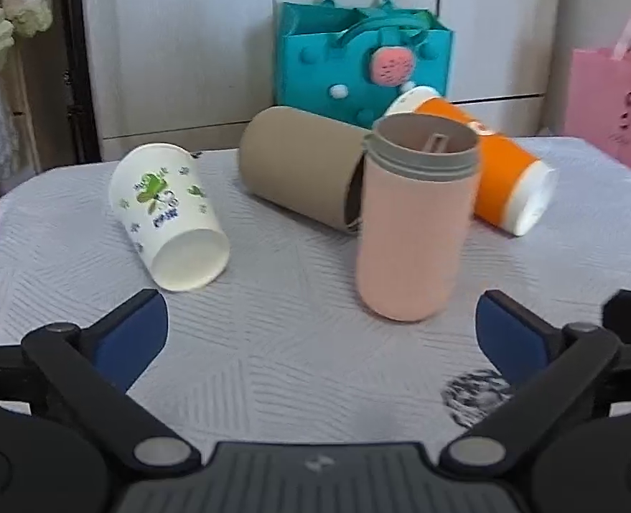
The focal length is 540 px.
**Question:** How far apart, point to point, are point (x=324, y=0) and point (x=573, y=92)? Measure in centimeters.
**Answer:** 55.9

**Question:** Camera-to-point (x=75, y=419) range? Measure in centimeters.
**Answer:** 7.2

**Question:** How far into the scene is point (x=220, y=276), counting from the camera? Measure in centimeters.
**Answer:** 35.1

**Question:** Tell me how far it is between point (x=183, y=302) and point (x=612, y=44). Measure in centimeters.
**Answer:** 108.1

